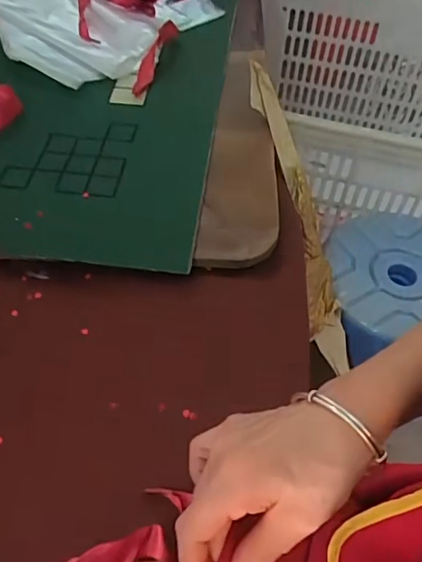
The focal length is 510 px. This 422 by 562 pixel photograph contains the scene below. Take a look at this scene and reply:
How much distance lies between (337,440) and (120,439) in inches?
7.19

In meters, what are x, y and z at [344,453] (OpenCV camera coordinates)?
(0.065, 0.084, 0.245)

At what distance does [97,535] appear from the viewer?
0.328m

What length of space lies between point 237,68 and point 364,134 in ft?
0.782

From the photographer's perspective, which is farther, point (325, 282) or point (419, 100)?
point (419, 100)

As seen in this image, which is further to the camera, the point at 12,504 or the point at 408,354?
the point at 12,504

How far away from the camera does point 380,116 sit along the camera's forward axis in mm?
1282

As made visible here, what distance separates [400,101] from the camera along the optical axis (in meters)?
1.243

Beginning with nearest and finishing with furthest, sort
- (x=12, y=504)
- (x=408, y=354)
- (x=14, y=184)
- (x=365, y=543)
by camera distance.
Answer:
1. (x=365, y=543)
2. (x=408, y=354)
3. (x=12, y=504)
4. (x=14, y=184)

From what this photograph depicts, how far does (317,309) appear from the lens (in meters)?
0.634

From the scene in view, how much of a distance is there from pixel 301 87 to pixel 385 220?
1.855 feet

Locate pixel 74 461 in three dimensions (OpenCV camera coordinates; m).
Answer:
(-0.096, 0.128, 0.358)

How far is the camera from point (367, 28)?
43.96 inches

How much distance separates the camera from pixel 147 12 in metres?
0.698

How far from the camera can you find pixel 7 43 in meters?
0.639

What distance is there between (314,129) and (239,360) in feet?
1.653

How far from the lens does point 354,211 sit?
36.09 inches

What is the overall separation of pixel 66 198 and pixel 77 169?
0.136 feet

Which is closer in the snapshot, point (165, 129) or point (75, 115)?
point (75, 115)

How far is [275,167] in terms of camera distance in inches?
21.51

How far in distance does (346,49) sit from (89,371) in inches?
41.36

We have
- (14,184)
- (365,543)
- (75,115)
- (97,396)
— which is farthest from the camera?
(75,115)

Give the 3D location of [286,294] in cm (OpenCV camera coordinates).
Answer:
(7.0, 1.3, 46.9)
